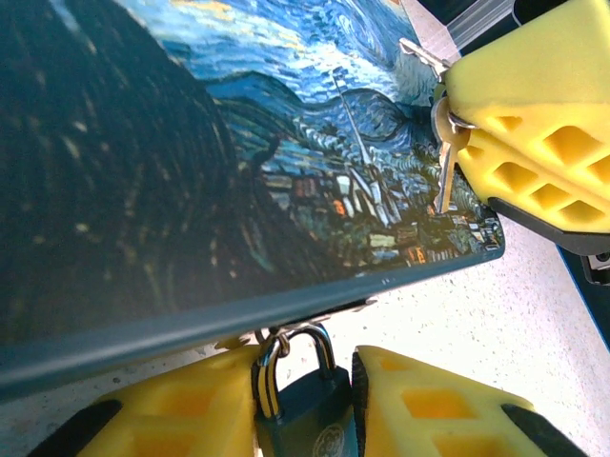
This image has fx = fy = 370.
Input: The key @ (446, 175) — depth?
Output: Its depth is about 3.7 inches.
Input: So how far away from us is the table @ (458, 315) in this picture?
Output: It's roughly 9.4 inches from the lens.
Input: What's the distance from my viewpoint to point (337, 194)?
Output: Somewhere near 2.6 inches.
